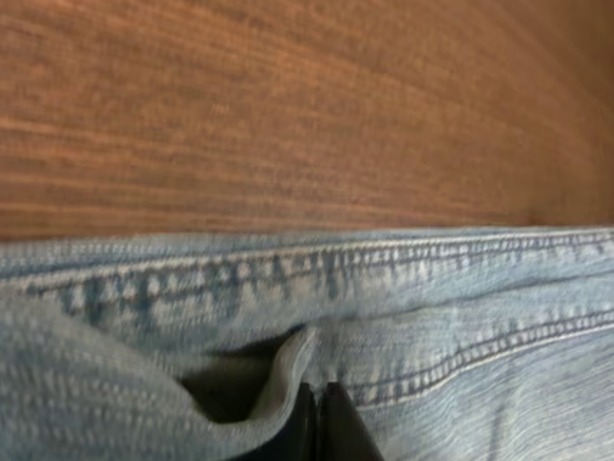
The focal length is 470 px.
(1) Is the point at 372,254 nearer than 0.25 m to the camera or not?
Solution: yes
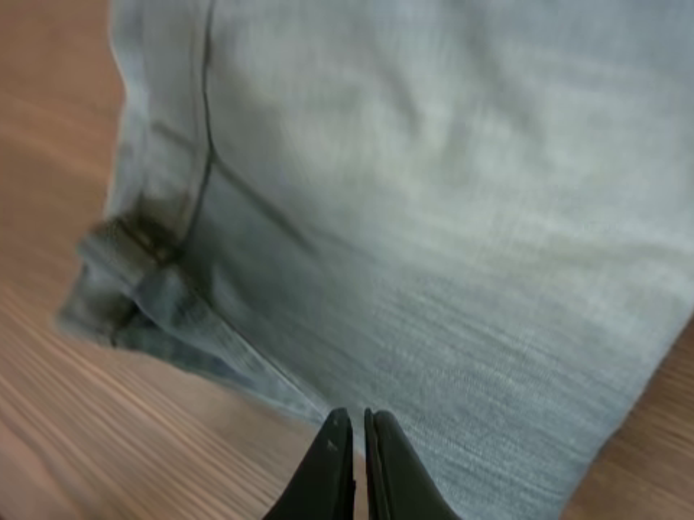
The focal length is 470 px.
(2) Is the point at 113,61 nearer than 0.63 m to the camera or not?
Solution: yes
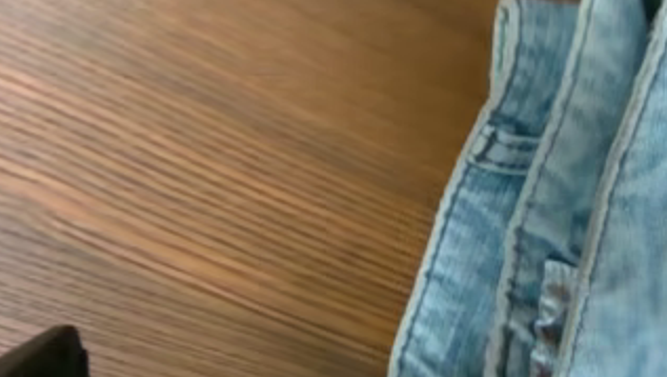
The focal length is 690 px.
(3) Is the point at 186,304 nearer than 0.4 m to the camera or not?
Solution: yes
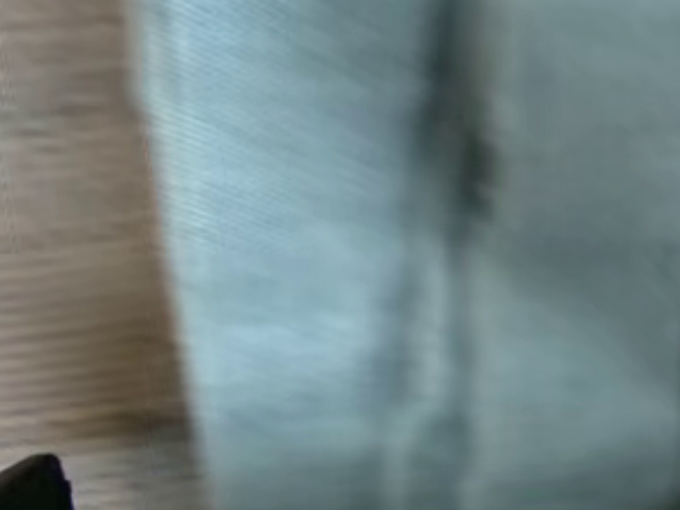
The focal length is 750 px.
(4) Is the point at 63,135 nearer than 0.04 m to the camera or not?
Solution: no
